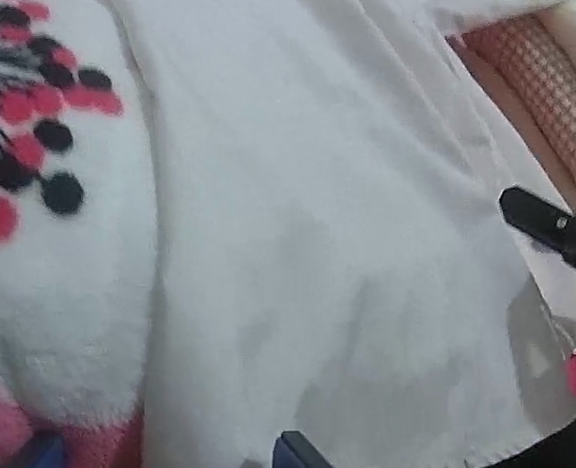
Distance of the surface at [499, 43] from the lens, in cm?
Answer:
67.8 cm
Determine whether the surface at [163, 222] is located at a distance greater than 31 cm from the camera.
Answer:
no
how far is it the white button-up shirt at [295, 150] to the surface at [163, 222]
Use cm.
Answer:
8.2 cm
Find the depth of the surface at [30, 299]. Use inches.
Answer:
5.1 in
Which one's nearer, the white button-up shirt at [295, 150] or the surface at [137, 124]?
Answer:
the surface at [137, 124]
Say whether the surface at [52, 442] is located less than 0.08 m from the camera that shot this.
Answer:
no
